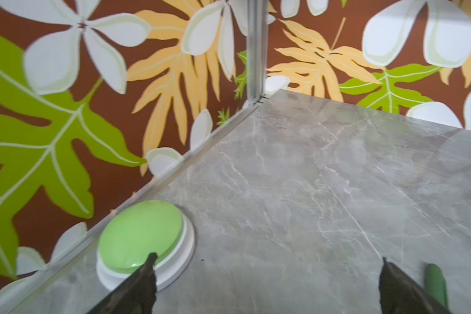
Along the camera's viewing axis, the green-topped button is 208 mm out.
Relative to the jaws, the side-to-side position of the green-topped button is 111 mm to the left.
